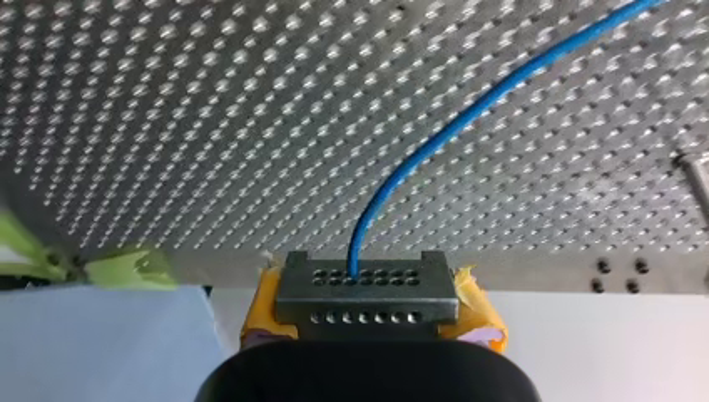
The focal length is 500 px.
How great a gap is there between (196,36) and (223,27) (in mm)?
19

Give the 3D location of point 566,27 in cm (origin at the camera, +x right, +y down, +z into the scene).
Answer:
(11.4, -10.2, 27.6)

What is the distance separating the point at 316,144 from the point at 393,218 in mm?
94

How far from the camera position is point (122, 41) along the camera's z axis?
315 mm

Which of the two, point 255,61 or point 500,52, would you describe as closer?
point 500,52

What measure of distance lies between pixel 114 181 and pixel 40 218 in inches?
4.44

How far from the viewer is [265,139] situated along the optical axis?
363 mm

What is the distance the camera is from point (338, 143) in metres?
0.358

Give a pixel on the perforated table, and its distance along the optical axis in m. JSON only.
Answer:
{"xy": [209, 126], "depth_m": 0.360}

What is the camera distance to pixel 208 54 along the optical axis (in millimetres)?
315

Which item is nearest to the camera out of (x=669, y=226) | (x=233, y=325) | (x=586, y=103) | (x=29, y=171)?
(x=586, y=103)

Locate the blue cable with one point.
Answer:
(469, 108)

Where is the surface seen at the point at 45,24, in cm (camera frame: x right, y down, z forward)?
(-19.2, -11.8, 31.2)

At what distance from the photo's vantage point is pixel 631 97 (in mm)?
304

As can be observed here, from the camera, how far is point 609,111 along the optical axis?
31.2 cm

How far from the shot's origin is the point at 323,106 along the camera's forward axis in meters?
0.336

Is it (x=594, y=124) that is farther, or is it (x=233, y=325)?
(x=233, y=325)

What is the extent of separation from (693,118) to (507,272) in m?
0.191

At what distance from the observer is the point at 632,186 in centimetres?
35.6
